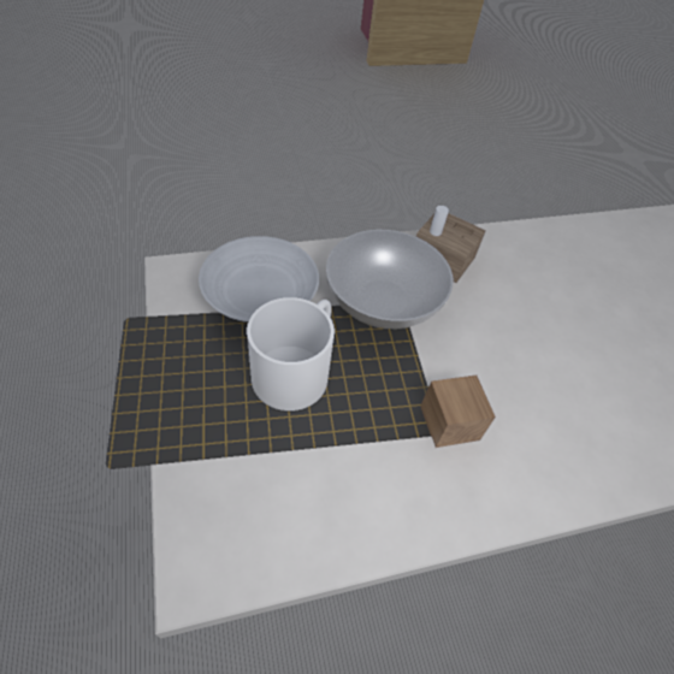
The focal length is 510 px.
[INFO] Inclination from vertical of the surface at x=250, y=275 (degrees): 89
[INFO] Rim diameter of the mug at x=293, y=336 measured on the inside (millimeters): 90
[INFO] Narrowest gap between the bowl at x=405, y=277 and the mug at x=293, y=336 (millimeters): 21
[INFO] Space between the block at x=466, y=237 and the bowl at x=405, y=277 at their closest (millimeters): 13
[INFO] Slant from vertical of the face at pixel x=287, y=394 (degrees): 0
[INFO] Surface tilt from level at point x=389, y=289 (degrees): 0
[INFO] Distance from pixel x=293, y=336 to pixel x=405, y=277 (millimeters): 212
